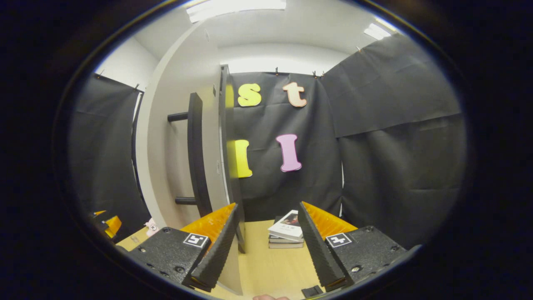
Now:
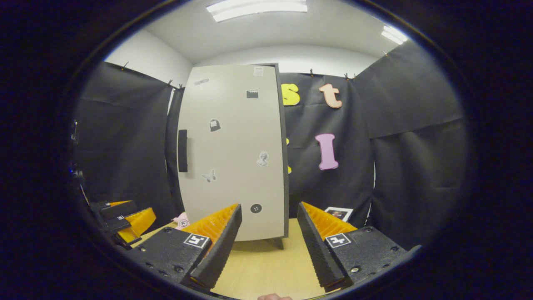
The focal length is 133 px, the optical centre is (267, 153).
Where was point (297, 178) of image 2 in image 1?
[258, 181]
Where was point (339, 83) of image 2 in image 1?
[305, 81]
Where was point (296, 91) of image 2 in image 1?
[258, 91]
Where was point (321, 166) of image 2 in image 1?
[283, 168]
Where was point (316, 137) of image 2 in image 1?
[277, 138]
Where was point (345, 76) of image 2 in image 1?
[313, 73]
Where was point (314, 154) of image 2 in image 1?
[275, 156]
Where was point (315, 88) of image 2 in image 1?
[278, 88]
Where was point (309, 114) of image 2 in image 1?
[270, 115]
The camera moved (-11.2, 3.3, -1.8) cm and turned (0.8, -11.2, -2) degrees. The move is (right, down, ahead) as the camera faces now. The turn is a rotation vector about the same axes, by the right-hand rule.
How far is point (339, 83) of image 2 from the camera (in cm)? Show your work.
Match in image 1: (305, 81)
Lens distortion: too large to triangulate
Depth by eye ≈ 98.0 cm
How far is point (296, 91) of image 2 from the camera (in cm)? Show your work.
Match in image 1: (258, 91)
Lens distortion: too large to triangulate
Depth by eye ≈ 105.2 cm
